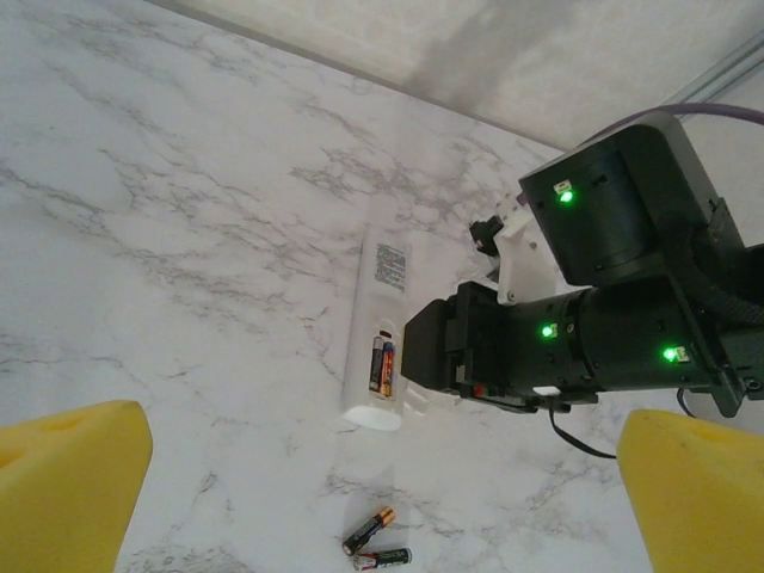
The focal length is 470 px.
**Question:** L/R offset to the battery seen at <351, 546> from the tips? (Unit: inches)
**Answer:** left by 0.9

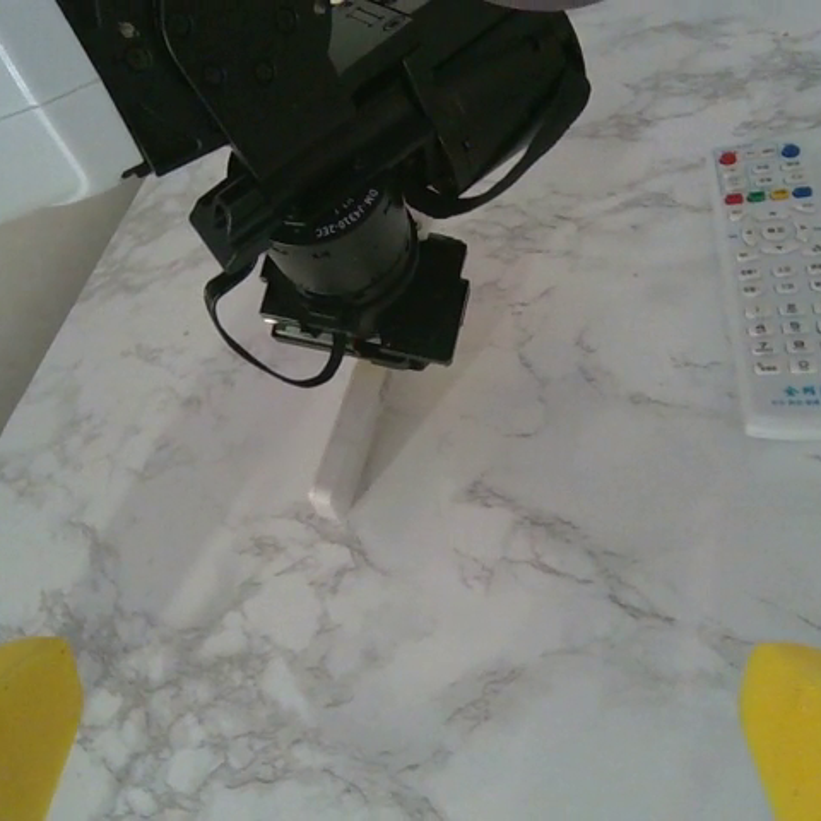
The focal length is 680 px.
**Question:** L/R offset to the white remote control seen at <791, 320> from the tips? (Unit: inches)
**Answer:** right by 6.6

